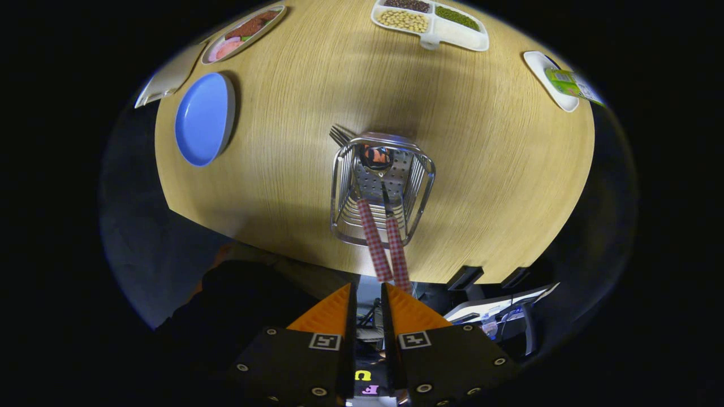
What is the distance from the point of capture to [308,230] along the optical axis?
0.316 m

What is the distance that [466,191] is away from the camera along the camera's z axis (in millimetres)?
229

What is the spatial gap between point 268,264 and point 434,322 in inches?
14.73

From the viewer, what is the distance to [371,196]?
9.73 inches

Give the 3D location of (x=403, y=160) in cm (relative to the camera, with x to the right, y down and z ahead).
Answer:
(4.4, -7.0, 21.6)

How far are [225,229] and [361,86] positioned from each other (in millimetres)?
457

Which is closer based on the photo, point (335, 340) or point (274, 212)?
point (335, 340)

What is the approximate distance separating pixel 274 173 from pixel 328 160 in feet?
0.312

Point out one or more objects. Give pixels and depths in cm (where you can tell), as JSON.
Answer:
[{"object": "blue plate", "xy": [203, 118]}, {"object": "fork", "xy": [371, 232]}, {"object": "table", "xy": [294, 169], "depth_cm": 24.8}, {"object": "wire cutlery holder", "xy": [382, 189]}]

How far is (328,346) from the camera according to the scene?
58 mm

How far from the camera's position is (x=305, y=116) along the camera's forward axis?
0.658 feet

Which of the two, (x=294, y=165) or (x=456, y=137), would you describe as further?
(x=294, y=165)

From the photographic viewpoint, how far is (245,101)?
0.186 m

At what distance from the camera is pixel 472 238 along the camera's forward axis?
0.894 ft

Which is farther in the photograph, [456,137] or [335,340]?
[456,137]

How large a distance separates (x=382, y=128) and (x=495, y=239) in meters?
0.279

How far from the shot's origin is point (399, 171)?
8.84 inches

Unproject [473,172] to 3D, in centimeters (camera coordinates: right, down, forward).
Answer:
(14.0, -5.8, 21.1)
